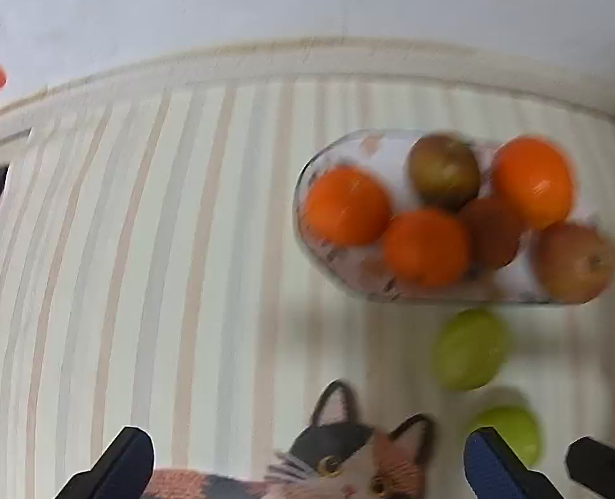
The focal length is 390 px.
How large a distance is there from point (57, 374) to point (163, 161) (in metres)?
0.229

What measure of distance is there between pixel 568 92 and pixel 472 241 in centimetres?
29.9

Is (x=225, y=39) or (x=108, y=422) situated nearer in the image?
(x=108, y=422)

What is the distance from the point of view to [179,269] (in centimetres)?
32.0

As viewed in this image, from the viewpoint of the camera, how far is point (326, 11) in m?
0.344

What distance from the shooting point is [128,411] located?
270 millimetres

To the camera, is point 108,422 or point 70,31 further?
point 70,31

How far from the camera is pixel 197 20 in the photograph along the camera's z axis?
0.347m

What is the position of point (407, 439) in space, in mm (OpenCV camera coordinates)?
(73, 134, 250)

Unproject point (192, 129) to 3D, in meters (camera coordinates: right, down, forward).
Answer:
(-0.119, -0.130, 0.390)

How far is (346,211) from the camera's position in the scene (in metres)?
0.269

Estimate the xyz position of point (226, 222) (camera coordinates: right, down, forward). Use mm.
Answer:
(-70, -24, 337)

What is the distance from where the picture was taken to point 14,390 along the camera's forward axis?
0.280 meters

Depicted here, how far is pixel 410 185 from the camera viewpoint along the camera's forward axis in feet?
1.008

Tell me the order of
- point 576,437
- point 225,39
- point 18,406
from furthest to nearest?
point 225,39
point 18,406
point 576,437

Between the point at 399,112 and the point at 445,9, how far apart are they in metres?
0.126

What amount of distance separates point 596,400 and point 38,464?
494 mm

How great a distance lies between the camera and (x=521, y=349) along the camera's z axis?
272 millimetres

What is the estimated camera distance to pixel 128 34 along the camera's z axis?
0.351m

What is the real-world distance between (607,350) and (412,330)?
18.8 centimetres

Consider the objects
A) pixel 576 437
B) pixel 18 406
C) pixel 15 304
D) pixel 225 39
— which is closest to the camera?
pixel 576 437

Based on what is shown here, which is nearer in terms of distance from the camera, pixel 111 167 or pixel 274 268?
pixel 274 268

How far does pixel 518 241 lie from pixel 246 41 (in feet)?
1.081
